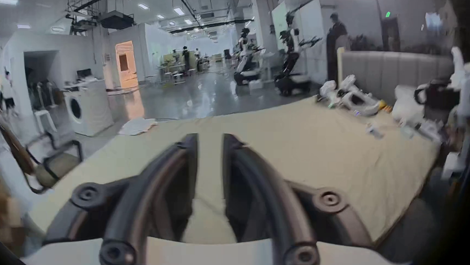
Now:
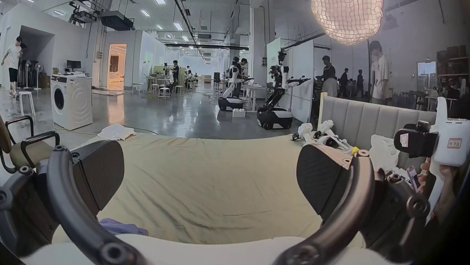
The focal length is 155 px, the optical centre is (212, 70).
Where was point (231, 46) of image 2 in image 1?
[235, 20]
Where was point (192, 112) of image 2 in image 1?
[209, 93]
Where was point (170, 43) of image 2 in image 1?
[174, 30]
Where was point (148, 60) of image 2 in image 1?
[156, 52]
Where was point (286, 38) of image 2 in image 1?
[290, 3]
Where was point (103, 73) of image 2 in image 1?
[115, 73]
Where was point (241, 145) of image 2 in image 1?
[266, 114]
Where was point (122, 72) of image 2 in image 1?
[134, 69]
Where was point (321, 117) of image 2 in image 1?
[341, 74]
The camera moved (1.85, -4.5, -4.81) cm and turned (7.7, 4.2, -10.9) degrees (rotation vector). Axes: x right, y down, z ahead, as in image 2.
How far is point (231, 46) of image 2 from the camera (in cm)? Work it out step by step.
In image 1: (235, 20)
Lens distortion: small
Corrected for the turn = (235, 20) rotated by (-7.7, -4.2, 10.9) degrees = (230, 46)
Shift in x = 230 - 231 = -1 px, too small to triangulate
Depth ~ 753.3 cm
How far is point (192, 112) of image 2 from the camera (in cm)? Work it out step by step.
In image 1: (209, 93)
Lens distortion: small
Corrected for the turn = (209, 93) rotated by (-7.7, -4.2, 10.9) degrees = (191, 113)
Shift in x = 191 - 192 = -1 px, too small to triangulate
Depth ~ 398.9 cm
